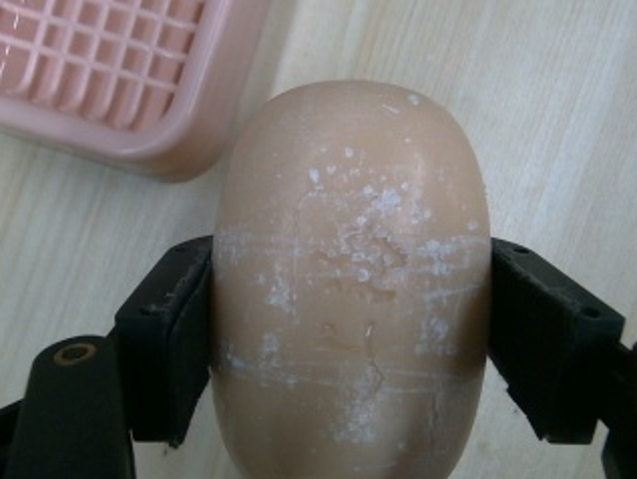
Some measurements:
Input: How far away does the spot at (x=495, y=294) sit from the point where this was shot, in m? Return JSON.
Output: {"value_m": 0.088}
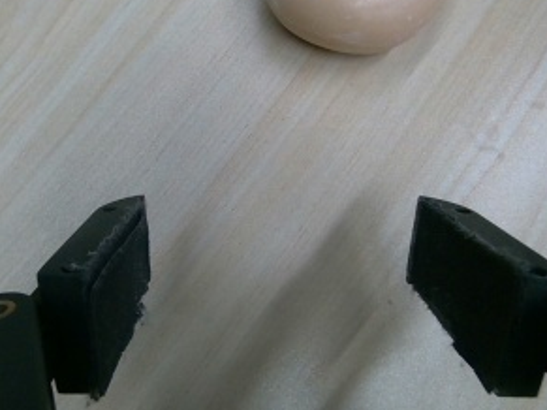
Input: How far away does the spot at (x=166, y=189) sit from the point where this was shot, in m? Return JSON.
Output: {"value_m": 0.123}
